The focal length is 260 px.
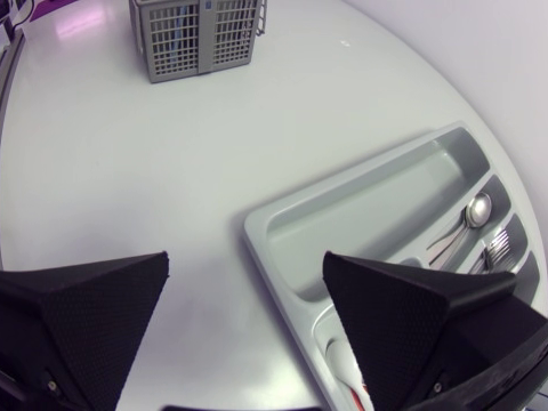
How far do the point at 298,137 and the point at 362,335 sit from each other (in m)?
0.24

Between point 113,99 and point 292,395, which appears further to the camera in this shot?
point 113,99

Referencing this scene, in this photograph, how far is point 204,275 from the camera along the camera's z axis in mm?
198

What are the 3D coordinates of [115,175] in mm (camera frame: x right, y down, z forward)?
(-152, -28, 217)

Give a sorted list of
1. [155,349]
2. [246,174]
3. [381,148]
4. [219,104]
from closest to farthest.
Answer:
[155,349] → [246,174] → [219,104] → [381,148]

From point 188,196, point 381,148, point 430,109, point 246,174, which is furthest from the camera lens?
point 430,109

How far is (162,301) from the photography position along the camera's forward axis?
0.18 metres

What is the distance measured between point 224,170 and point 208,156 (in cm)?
2.3

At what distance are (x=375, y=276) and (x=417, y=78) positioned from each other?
543 millimetres

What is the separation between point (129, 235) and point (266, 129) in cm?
18.0

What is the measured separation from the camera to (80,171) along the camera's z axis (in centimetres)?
20.9

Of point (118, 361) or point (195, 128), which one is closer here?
point (118, 361)

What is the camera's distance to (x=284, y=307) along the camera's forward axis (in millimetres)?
170

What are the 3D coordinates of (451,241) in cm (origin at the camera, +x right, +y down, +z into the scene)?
(21.7, 4.6, 26.1)

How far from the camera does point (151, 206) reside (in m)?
0.21

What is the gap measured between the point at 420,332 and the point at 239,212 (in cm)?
19.3

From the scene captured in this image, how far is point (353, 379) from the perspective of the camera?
16.4 centimetres

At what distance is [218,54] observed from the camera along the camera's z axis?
281 mm

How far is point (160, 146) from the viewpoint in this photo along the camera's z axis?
0.24 meters

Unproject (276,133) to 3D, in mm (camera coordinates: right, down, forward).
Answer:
(4, -80, 279)

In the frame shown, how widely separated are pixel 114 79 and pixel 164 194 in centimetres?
20.5

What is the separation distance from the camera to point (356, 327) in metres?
0.08

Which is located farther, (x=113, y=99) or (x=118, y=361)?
(x=113, y=99)
